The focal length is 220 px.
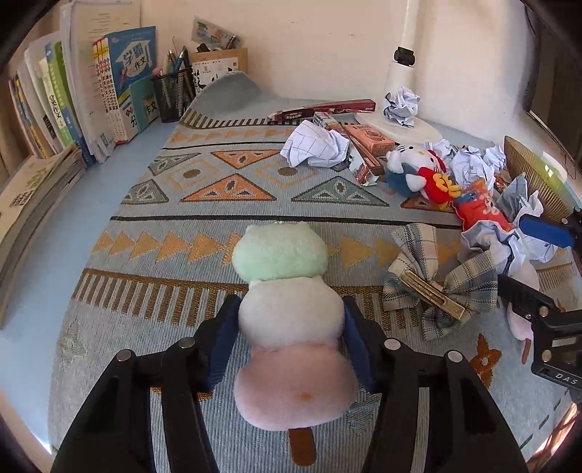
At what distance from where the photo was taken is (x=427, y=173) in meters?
0.17

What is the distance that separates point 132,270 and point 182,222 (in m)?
0.06

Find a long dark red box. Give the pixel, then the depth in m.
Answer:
(324,109), 0.284 m

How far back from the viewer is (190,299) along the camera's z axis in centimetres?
12.7

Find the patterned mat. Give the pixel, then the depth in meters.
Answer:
[218, 189], 0.193 meters

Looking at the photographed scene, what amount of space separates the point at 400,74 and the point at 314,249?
345 millimetres

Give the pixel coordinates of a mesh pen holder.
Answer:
(173, 95)

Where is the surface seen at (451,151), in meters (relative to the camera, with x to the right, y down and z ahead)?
(0.204, -0.114, 0.208)

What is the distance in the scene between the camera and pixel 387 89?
0.29m

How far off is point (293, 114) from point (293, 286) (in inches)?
10.47

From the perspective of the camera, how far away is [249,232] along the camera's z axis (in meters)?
0.13

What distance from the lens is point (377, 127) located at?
268 mm

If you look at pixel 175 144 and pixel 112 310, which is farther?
pixel 175 144

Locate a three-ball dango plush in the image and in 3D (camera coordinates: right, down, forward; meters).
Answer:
(287, 309), at (0.000, 0.030, 0.096)

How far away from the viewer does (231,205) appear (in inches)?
7.08

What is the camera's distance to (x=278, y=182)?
201 millimetres

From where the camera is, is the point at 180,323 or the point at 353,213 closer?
the point at 180,323

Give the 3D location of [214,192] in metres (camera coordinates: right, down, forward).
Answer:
(-0.067, -0.045, 0.190)

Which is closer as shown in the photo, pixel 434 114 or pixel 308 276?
pixel 308 276

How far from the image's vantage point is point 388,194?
196mm

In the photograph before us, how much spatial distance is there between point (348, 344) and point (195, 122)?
1.130ft
